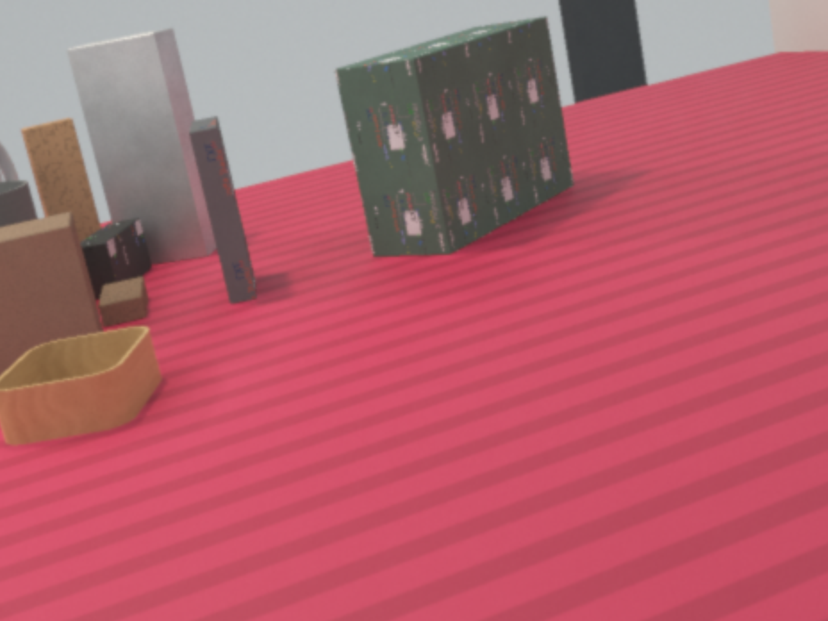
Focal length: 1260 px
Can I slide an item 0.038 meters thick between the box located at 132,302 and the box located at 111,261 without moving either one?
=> no
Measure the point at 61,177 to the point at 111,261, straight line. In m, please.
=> 0.150 meters
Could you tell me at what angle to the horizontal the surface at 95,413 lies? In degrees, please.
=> 90°
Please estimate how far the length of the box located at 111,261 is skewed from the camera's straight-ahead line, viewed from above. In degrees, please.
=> 9°
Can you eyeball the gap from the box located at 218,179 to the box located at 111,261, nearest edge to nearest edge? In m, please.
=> 0.077 meters
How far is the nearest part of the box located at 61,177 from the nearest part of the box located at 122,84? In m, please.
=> 0.035 meters
